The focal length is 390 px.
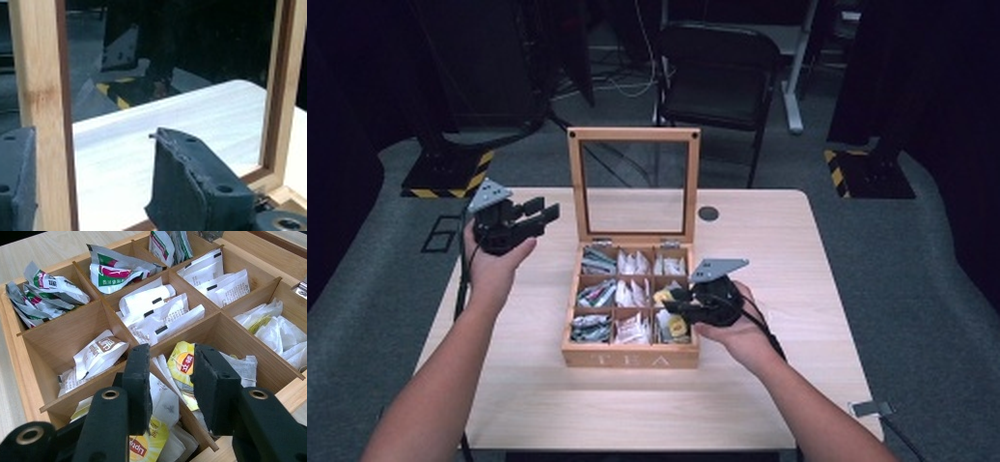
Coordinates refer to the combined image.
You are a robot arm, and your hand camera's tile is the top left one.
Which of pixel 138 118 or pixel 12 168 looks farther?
pixel 138 118

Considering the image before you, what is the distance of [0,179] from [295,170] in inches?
19.22

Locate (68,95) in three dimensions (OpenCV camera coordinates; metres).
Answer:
(-0.042, -0.010, 0.193)

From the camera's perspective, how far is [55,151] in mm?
193

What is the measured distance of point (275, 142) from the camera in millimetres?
337

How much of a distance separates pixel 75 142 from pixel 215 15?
0.125 m

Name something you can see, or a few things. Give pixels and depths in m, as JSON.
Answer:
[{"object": "lid", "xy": [37, 60], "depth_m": 0.178}]

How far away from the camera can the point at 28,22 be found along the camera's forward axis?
0.563 feet

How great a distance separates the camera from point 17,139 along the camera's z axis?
0.097m

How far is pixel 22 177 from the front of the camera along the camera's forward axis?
81 millimetres

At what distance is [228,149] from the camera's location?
31.3 cm

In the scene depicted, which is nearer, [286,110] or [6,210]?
[6,210]

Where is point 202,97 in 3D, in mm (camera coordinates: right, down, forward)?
(31, -12, 277)

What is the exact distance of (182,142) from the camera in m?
0.109

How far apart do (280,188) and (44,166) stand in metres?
0.228

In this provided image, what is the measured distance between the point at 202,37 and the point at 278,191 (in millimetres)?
158

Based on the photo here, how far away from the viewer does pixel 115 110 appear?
8.75 inches

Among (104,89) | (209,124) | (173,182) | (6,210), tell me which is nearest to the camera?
(6,210)
